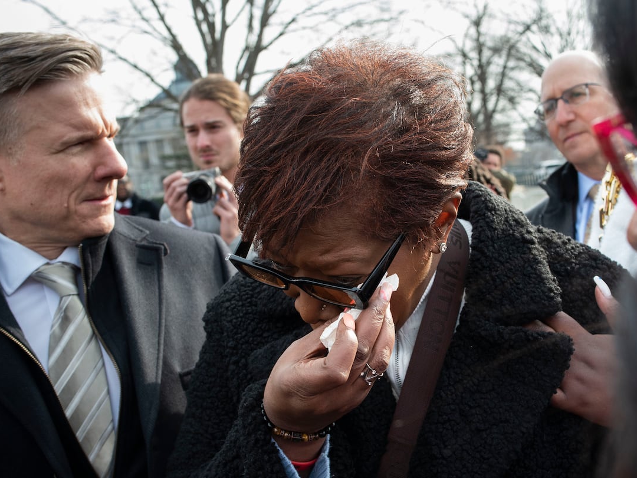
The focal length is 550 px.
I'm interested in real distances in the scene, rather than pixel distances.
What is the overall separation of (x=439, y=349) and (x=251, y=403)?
543 mm

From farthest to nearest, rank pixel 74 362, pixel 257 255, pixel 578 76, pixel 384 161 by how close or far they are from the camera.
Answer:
1. pixel 578 76
2. pixel 74 362
3. pixel 257 255
4. pixel 384 161

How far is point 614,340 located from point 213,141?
161 inches

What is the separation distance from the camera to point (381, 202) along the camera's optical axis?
56.3 inches

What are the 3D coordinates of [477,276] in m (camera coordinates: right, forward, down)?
(0.46, 1.60, 0.11)

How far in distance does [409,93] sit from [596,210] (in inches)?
50.9

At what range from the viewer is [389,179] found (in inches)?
55.6

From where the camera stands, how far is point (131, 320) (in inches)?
85.2

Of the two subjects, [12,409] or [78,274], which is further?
[78,274]

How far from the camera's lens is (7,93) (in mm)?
2160

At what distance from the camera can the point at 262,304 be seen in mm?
1854

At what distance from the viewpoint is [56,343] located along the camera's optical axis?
2074 millimetres

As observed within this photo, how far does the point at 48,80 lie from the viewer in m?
2.21

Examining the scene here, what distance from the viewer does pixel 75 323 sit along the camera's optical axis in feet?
6.99

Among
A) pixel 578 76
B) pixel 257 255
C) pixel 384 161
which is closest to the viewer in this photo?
pixel 384 161

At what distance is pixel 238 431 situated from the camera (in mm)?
1547

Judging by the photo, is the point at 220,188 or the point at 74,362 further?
the point at 220,188

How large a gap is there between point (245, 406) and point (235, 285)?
549 millimetres

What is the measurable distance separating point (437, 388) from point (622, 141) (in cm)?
97

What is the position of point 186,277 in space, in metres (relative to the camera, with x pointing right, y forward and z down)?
(-0.60, 2.53, 0.18)

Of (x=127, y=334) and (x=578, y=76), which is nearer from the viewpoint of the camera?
(x=127, y=334)

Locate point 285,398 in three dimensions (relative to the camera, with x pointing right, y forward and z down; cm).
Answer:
(-8, 139, 40)

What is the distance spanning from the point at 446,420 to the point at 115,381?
4.26 ft
